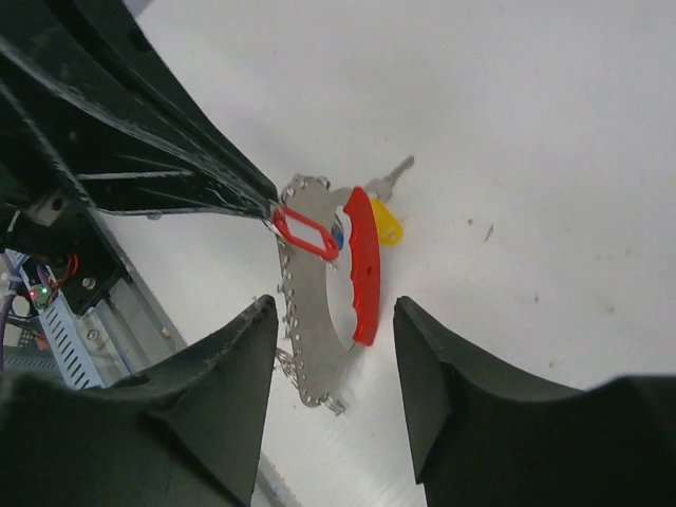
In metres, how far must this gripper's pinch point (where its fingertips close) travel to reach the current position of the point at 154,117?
0.097

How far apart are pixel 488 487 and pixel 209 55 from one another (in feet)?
1.821

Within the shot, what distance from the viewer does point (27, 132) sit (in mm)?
149

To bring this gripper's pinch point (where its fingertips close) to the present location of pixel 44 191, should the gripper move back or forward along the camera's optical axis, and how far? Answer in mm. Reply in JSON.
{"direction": "forward", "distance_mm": 22}

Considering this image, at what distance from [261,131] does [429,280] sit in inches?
9.43

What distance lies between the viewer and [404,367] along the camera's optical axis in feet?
0.421

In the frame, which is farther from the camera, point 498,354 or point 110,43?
point 498,354

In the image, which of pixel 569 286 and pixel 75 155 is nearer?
pixel 75 155

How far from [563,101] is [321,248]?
0.236 meters

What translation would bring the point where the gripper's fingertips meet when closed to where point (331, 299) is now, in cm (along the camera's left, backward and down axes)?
(0.5, -17.7, 1.6)

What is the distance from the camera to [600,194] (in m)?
0.279

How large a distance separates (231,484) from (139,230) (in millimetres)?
406

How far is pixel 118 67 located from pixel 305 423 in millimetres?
250

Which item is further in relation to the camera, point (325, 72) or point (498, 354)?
point (325, 72)

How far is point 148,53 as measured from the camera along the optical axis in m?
0.155

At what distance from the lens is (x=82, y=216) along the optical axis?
46.3 cm

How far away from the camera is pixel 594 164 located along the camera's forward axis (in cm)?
28.8

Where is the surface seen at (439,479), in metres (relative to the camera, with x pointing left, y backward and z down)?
(-0.021, -0.084, 0.046)

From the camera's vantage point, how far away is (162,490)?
2.38 inches

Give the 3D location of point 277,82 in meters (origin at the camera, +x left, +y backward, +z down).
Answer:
(0.067, -0.440, -0.187)

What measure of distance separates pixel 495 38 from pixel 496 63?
0.029 m

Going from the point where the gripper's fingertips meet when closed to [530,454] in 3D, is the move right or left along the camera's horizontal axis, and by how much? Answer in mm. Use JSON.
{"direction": "right", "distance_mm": 26}

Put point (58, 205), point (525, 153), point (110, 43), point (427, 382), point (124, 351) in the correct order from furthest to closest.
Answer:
point (124, 351) > point (525, 153) > point (58, 205) > point (110, 43) > point (427, 382)

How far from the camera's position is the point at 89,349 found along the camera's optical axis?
0.409m

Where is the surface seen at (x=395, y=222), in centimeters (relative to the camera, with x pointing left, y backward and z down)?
(-4.4, -32.3, -2.7)

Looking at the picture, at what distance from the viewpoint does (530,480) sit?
0.052 meters

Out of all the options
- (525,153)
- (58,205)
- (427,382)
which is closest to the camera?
(427,382)
